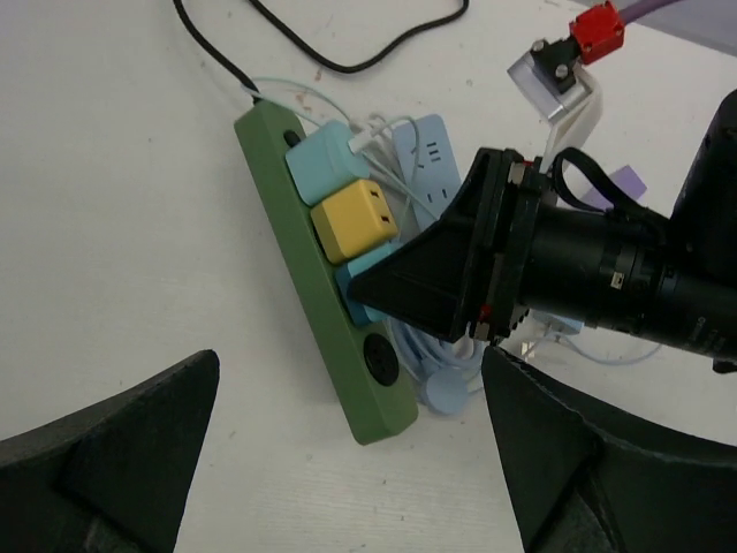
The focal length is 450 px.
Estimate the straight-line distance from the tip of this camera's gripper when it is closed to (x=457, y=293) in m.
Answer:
0.108

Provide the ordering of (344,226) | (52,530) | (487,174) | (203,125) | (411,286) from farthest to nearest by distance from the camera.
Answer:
1. (203,125)
2. (344,226)
3. (411,286)
4. (487,174)
5. (52,530)

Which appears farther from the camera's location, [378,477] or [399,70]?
[399,70]

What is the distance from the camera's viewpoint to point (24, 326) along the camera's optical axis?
12.92 inches

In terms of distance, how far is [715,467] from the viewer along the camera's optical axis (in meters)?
0.052

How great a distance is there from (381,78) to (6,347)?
0.395 meters

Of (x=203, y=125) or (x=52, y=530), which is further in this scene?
(x=203, y=125)

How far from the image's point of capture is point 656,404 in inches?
17.49

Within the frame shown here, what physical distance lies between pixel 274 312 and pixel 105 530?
11.51 inches

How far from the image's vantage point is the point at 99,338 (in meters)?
0.338

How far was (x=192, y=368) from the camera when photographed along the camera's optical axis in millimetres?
129

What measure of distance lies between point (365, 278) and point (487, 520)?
251 millimetres

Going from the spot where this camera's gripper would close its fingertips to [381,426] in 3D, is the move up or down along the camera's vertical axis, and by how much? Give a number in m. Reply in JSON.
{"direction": "down", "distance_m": 0.067}

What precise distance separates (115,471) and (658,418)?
49.4 centimetres

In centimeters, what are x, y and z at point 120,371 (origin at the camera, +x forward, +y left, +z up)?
(33.7, 19.4, -6.9)

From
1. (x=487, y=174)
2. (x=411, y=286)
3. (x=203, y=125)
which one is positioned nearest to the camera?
(x=487, y=174)

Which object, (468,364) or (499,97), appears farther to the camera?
(499,97)

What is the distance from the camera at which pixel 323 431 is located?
363 mm

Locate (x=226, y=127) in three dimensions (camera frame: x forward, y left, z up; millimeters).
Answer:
(402, 135, 137)

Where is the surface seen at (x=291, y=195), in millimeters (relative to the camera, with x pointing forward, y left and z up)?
(295, 55, 56)

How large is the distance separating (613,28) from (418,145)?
0.597ft

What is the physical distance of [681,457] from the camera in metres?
0.062

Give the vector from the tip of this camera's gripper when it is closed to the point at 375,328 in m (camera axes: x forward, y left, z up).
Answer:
(0.159, -0.008, -0.009)

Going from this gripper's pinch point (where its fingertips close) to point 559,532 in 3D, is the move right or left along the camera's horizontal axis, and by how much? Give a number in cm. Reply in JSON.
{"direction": "right", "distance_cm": 4.5}

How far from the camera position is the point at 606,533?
0.072 metres

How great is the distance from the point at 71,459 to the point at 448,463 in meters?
0.349

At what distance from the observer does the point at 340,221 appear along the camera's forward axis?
286 millimetres
